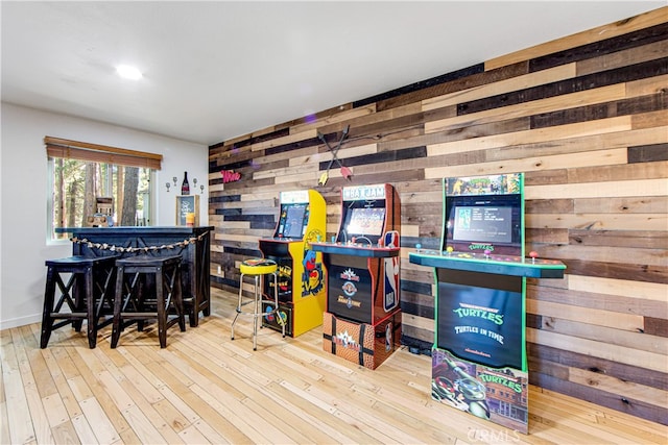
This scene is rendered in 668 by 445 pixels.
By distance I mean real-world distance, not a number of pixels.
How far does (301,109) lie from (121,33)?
1904mm

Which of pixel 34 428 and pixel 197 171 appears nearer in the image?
pixel 34 428

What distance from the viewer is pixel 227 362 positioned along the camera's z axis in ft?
8.20

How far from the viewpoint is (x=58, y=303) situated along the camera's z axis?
291 centimetres

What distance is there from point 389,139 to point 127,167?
405 centimetres

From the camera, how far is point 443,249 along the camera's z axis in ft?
6.65

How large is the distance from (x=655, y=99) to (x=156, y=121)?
5160mm

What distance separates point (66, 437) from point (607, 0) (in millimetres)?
4287

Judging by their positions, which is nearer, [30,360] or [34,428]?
[34,428]

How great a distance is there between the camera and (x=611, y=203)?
6.39 ft

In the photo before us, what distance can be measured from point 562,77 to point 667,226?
1264mm

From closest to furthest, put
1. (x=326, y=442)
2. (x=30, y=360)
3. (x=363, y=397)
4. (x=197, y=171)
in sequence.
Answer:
(x=326, y=442), (x=363, y=397), (x=30, y=360), (x=197, y=171)

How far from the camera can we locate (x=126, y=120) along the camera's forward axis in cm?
387

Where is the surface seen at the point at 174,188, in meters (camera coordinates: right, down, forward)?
(-2.75, -0.60, 4.78)

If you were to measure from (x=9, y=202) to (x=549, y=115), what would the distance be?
5690 mm

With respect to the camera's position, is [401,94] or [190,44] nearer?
[190,44]

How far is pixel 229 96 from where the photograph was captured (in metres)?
3.17

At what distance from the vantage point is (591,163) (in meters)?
2.02

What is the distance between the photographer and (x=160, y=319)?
2771 mm

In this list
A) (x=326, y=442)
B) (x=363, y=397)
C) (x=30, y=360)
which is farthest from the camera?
(x=30, y=360)

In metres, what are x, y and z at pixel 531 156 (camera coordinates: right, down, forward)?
(1.60, -0.53, 2.24)

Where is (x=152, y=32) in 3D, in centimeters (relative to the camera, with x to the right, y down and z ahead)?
(-135, -141, 205)

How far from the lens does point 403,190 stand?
2.88m
